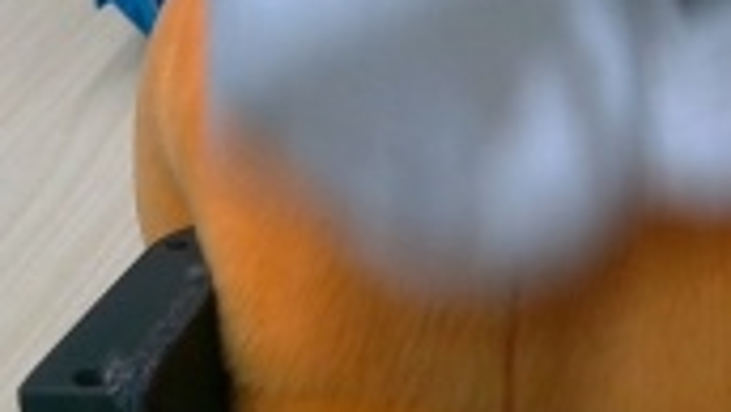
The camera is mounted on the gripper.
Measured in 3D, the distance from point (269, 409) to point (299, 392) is 0.4 cm.
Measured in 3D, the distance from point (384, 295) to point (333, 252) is 0.6 cm.
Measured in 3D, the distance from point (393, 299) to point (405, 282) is 0.2 cm.
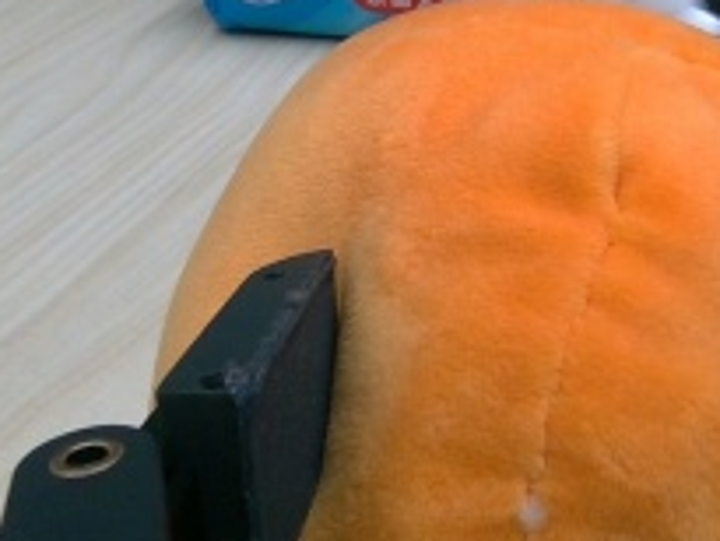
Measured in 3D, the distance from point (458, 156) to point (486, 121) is 0.6 cm.
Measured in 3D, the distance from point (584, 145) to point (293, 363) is 3.9 cm.
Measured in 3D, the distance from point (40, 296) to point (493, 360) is 18.5 cm.
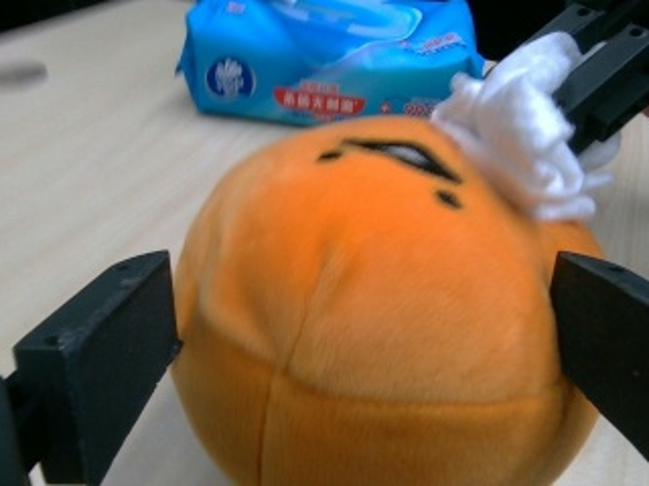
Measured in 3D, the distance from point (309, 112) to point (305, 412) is 25.1 cm.
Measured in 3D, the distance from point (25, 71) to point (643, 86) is 43.6 cm.
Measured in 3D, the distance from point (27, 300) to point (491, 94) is 20.4 cm.
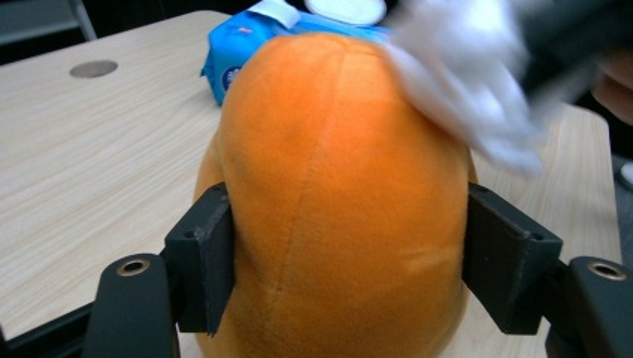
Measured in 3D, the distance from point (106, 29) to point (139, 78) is 175.9 cm.
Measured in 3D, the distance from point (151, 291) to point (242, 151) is 3.5 cm.
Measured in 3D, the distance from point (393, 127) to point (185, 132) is 25.6 cm.
